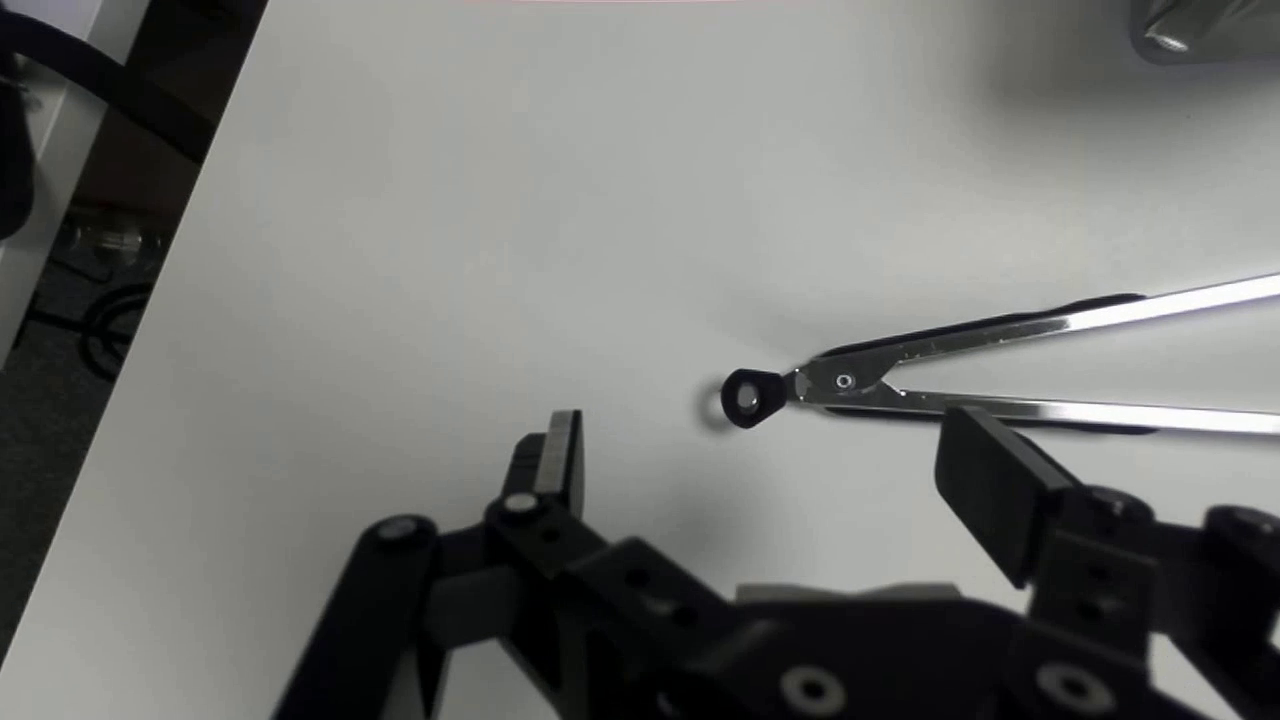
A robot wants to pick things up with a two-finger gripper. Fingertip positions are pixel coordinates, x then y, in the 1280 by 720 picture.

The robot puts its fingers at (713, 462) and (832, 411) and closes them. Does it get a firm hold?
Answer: No

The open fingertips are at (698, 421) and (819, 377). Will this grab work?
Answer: Yes

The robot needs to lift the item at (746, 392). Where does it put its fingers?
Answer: [[748, 324], [755, 465]]

